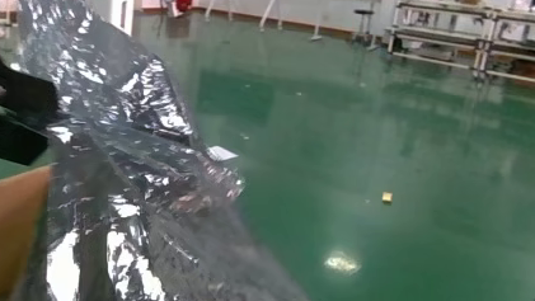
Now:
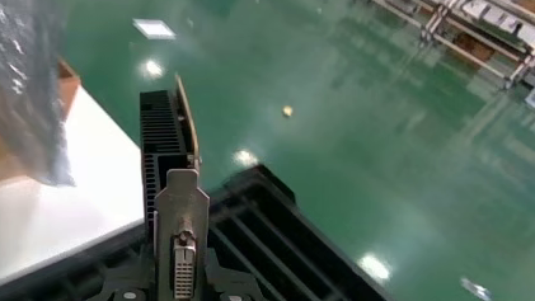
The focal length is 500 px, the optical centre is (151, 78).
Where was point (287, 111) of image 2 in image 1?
[386, 197]
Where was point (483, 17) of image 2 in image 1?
[527, 38]
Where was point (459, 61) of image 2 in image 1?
[525, 88]
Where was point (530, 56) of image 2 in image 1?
out of view
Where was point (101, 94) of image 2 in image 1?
hidden
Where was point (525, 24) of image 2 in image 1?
out of view
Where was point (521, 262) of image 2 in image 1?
out of view
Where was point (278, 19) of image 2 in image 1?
[327, 107]
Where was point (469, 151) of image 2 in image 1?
out of view
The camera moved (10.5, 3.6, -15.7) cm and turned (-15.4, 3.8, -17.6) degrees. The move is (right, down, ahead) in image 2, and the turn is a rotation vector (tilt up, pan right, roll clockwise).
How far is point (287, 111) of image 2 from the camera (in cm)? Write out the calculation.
Same point in image 1: (386, 197)
Lens distortion: small
With the camera's turn undone = (386, 197) rotated by (15.4, -3.8, 17.6) degrees = (314, 117)
Disparity in x = 314 - 287 = 27 px
Pixels from centre = 314 - 151 = 163 px
Depth = (focal length × move right - pixels from centre × move ahead) / disparity = (500 × 10.5 - 163 × (-15.7)) / 27 = (5250 - (-2559.1)) / 27 = 7809.1 / 27 = 289.2 cm
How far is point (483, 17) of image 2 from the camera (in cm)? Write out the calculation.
Same point in image 1: (527, 38)
Lens distortion: too large to triangulate
Estimated depth ≈ 556.9 cm
